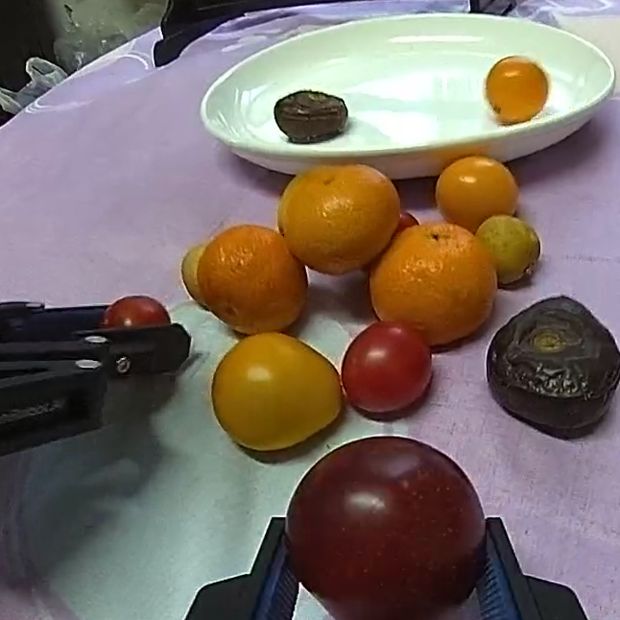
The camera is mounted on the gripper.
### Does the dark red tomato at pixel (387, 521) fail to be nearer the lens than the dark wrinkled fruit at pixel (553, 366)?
no

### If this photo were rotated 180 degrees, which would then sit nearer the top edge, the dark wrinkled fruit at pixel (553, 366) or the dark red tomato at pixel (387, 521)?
the dark red tomato

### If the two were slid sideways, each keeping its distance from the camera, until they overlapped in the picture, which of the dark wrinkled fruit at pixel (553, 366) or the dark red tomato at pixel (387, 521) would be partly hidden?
the dark wrinkled fruit

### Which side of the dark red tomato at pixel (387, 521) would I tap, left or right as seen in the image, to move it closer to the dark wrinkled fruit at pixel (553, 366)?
left

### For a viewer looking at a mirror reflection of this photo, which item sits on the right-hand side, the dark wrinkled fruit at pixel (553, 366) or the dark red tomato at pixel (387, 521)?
the dark red tomato

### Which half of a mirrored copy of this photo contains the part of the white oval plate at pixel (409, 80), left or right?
left

